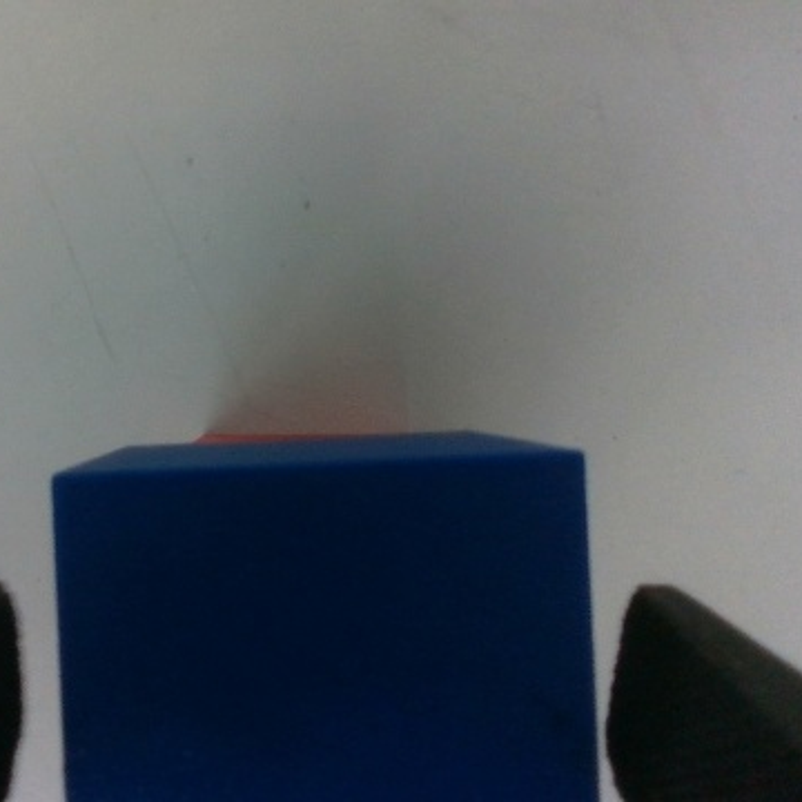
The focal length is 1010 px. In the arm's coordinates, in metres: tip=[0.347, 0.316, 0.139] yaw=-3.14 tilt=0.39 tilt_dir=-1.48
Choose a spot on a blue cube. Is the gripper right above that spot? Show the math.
Blue cube: pixel (321, 613)
Where the gripper would land: (309, 652)
Gap right in the image ≈ 0.002 m
Gap up in the image ≈ 0.005 m
Image right, in the arm's axes = (cos(yaw), sin(yaw)) = (cos(-3.14), sin(-3.14)) = (-1.000, -0.002)
Image up, in the arm's axes = (-sin(yaw), cos(yaw)) = (0.002, -1.000)
Move = gap right · image right + gap up · image up = 0.002 · (-1.000, -0.002) + 0.005 · (0.002, -1.000) = (-0.002, -0.005) m
Goal = tip + move = (0.347, 0.316) + (-0.002, -0.005) = (0.345, 0.311) m
Length of the move = √((-0.002)² + (-0.005)²) = 0.005 m
Lined up (within 0.02 m)? 0.005 < 0.02, so yes
